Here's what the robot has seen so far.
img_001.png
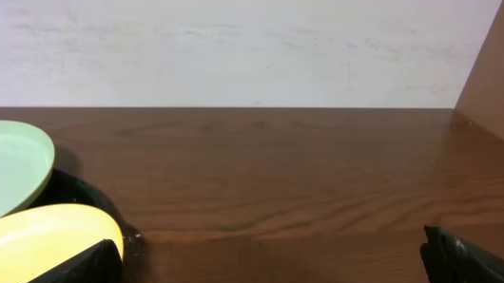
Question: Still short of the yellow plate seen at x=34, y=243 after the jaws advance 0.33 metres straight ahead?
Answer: no

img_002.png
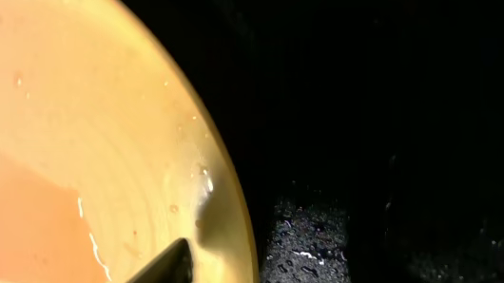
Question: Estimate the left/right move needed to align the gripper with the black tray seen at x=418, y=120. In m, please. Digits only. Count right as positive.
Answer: 0.041

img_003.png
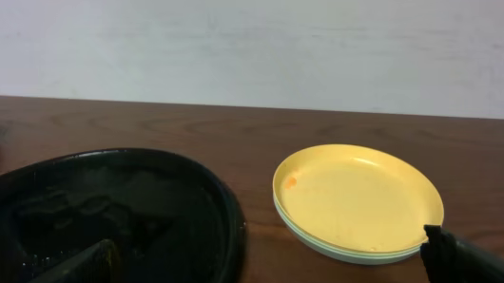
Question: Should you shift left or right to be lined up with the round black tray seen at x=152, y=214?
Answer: left

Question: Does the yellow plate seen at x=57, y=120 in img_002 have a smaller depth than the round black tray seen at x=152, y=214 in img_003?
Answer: yes

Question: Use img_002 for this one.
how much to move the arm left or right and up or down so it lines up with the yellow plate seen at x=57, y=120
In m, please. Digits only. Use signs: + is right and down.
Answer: -0.069, -0.037

